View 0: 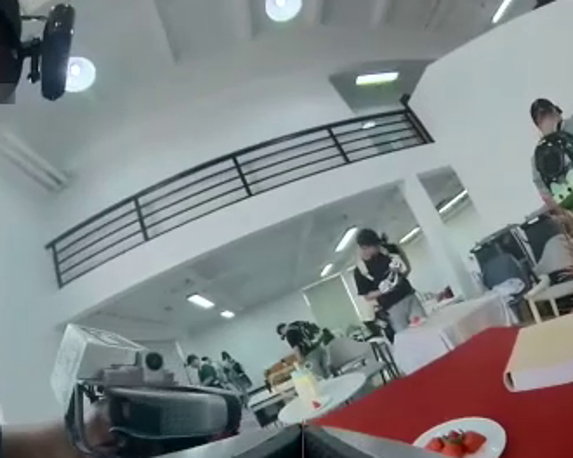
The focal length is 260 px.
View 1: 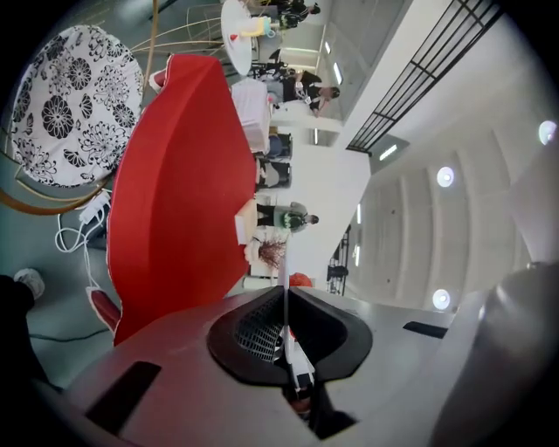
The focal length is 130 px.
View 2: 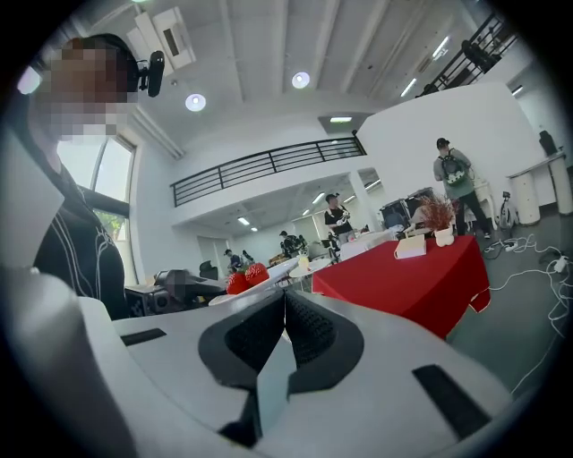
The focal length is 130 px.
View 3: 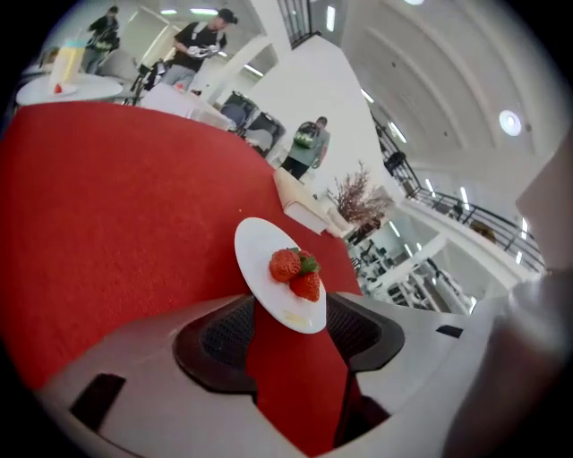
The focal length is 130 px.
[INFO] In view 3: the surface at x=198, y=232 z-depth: 0.12 m
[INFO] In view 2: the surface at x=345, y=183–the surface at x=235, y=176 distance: 4.03 m
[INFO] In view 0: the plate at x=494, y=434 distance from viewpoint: 0.23 m
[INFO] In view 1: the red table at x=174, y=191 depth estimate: 0.20 m
